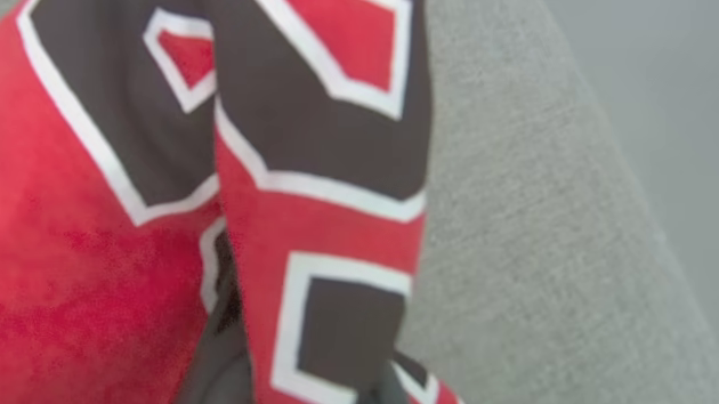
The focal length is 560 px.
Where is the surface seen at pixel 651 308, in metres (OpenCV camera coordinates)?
(0.077, 0.029, 0.160)

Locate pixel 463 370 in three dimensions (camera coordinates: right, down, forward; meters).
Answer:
(0.026, 0.042, 0.144)

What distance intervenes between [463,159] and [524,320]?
0.046 meters

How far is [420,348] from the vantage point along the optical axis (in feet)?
0.471

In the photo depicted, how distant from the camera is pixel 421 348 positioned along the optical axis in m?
0.143

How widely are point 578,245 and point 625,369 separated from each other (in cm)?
3.4

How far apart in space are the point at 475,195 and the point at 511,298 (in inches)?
1.14

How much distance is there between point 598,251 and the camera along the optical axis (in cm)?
16.1

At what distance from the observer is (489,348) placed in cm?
14.8

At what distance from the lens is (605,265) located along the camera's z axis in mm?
161

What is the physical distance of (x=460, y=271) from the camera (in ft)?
0.498

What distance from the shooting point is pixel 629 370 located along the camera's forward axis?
0.506 ft

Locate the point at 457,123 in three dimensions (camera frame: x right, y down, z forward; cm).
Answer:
(2.7, -2.2, 16.2)

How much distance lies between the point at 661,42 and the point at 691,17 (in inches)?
1.57

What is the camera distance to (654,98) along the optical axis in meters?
0.486

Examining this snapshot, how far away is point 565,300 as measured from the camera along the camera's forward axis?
0.512 ft
